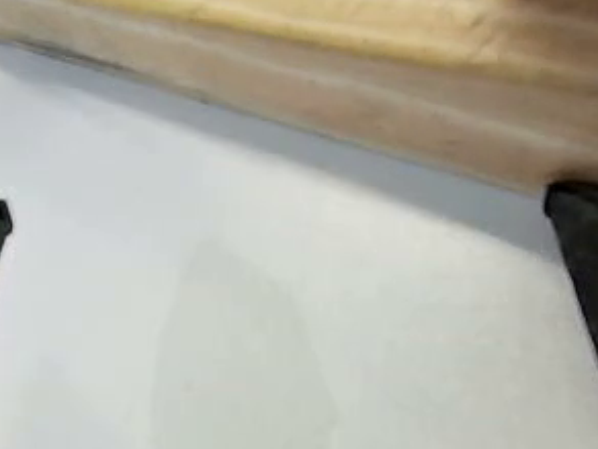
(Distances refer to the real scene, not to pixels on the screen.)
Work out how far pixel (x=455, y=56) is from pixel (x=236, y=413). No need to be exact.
7 centimeters
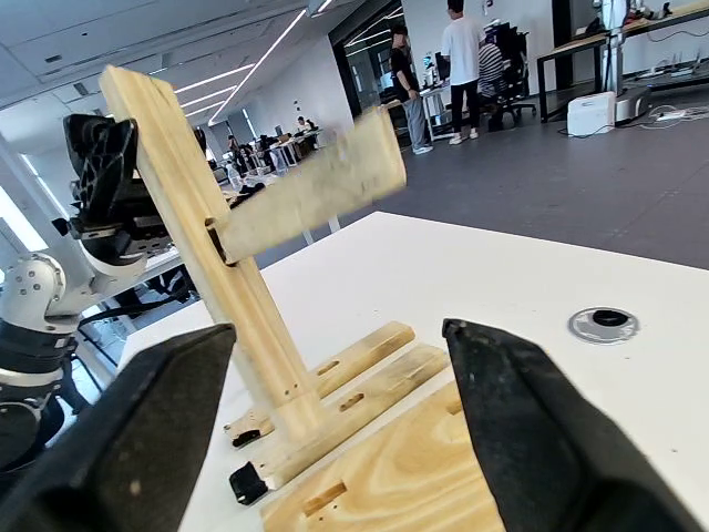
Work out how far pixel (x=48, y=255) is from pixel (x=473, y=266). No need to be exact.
50 centimeters
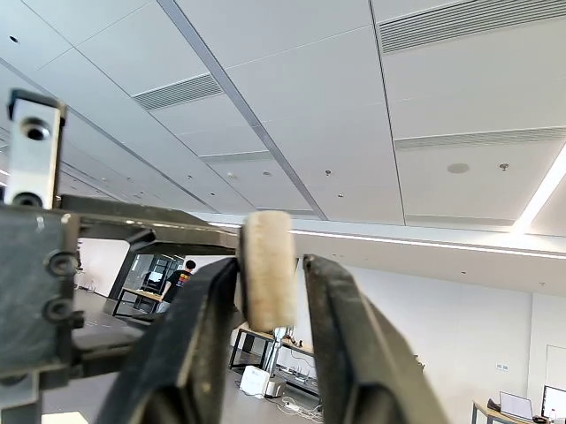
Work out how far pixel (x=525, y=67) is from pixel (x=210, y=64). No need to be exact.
177 centimeters
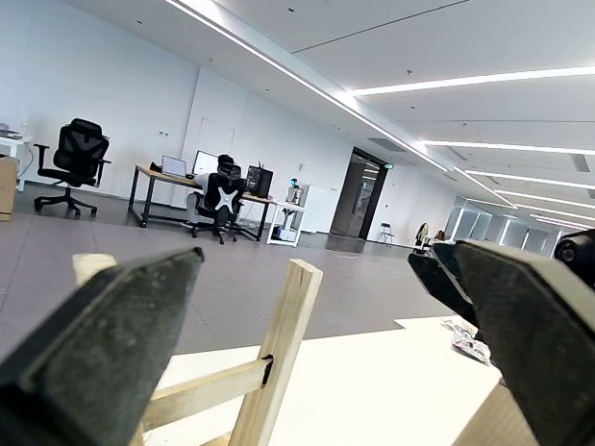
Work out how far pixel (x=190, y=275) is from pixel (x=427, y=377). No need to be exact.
66 centimeters
